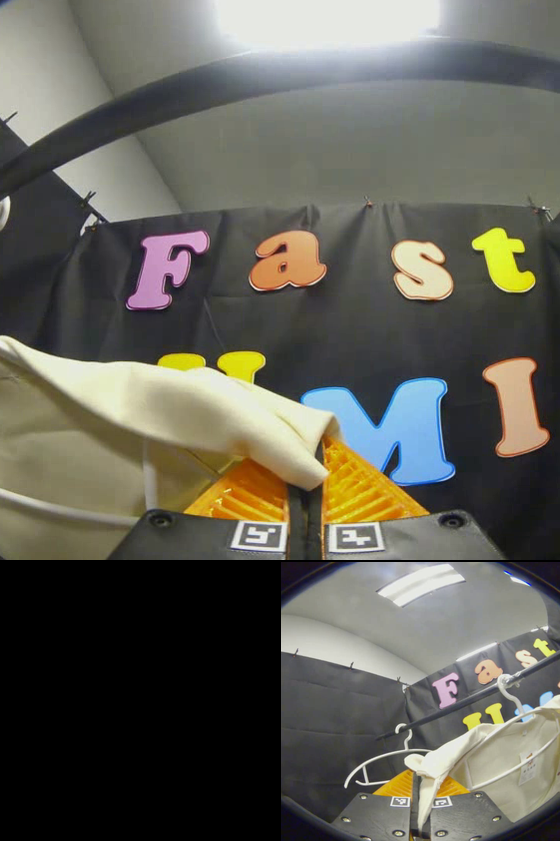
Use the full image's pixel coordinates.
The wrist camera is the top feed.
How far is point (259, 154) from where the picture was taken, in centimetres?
approximately 209.3cm
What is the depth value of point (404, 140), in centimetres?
approximately 181.2cm
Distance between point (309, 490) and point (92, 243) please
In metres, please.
approximately 1.312m
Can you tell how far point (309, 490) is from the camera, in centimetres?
approximately 8.7cm
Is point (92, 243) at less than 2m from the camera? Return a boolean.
true
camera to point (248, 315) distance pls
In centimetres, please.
approximately 81.4cm
